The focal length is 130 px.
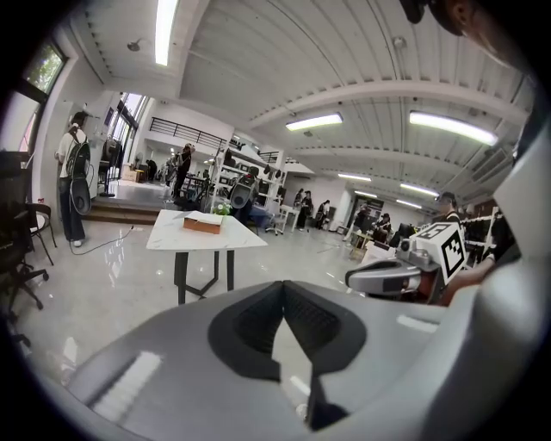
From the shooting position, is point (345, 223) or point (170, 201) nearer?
point (170, 201)

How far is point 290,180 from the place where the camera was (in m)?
6.14

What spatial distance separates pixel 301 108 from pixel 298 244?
308.5 centimetres

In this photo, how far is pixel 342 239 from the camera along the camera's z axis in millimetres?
5455

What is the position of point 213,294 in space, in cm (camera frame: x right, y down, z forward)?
(-65.7, 77.3, 113.8)

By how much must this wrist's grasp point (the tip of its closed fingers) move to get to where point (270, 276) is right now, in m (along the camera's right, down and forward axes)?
(-0.116, 0.775, 1.666)

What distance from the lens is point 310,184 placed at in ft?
19.40

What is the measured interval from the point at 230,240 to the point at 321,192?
18.350 ft

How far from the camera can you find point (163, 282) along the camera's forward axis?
39.57 inches

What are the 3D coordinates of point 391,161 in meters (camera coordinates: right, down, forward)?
(3.157, -1.602, 2.768)

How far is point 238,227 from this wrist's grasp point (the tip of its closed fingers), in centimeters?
103.3

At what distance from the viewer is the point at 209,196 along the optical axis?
3.13 meters

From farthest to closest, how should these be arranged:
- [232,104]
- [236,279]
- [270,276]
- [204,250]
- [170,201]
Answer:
[170,201] > [232,104] > [270,276] > [236,279] > [204,250]

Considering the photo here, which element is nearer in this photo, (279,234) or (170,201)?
(170,201)

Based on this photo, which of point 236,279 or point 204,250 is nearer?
point 204,250

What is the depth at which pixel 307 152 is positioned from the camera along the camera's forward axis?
4.04 m

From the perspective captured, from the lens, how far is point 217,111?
2.49 meters

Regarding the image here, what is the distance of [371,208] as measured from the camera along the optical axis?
5.38 meters

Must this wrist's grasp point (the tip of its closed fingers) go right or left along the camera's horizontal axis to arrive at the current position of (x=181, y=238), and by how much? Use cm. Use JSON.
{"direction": "left", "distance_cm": 54.3}

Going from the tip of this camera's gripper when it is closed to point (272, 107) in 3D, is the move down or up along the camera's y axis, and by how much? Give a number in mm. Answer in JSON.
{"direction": "up", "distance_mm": 2453}

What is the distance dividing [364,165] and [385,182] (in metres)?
1.43

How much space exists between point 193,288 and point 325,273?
2.12m

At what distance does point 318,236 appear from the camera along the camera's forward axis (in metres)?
4.81

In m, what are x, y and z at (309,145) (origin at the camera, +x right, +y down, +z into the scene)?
(1.015, -2.368, 3.838)

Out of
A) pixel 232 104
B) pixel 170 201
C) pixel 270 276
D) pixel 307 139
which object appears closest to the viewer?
pixel 270 276

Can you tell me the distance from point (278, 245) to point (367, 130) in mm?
3197

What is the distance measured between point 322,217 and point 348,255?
2.35m
